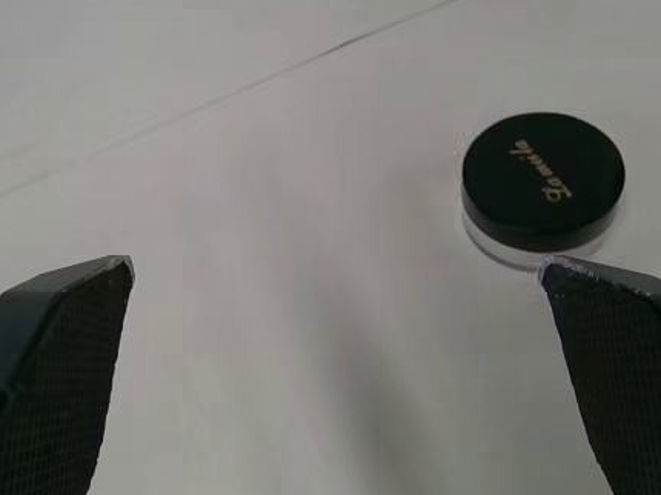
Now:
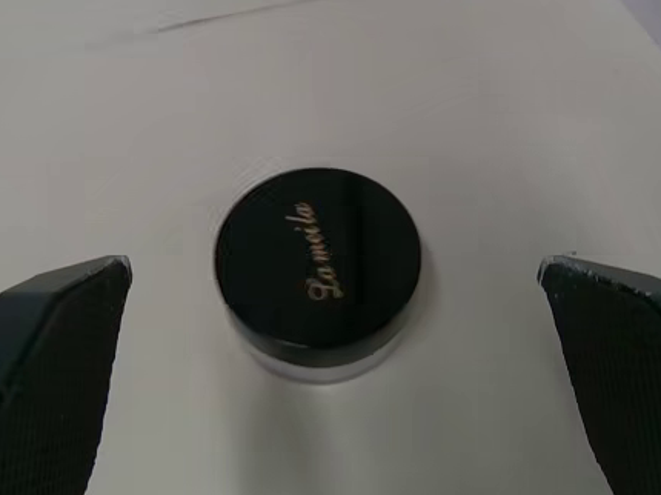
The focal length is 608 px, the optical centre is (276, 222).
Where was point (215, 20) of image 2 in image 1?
[369, 36]
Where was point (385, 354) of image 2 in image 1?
[601, 241]
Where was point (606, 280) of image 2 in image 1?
on the gripper
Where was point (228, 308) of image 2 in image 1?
[481, 225]
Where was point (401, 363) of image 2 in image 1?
[615, 246]
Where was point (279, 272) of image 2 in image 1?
[512, 193]
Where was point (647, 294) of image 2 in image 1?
on the gripper
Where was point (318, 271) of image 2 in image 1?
[542, 186]
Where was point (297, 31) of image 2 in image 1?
[439, 31]
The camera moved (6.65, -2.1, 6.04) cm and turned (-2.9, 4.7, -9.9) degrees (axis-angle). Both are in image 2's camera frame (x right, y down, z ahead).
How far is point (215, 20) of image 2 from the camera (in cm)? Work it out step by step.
Match in image 1: (369, 36)
Lens distortion: small
Without the rotation = (369, 36) rotated by (2.9, -4.7, 9.9) degrees = (353, 19)
Shift in x = 353 − 215 = 138 px
Pixels from centre = 353 − 276 = 77 px
Depth = (focal length × move right − pixels from centre × move ahead) ÷ shift = (608 × 6.65 − 77 × 6.04) ÷ 138 = (4043.2 − 465.08) ÷ 138 = 3578.12 ÷ 138 = 25.9 cm
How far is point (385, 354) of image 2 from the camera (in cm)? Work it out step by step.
Match in image 1: (601, 241)
Lens distortion: small
Without the rotation = (601, 241) rotated by (2.9, -4.7, 9.9) degrees = (534, 259)
Shift in x = 534 − 385 = 149 px
Pixels from centre = 534 − 276 = 258 px
Depth = (focal length × move right − pixels from centre × move ahead) ÷ shift = (608 × 6.65 − 258 × 6.04) ÷ 149 = (4043.2 − 1558.32) ÷ 149 = 2484.88 ÷ 149 = 16.7 cm
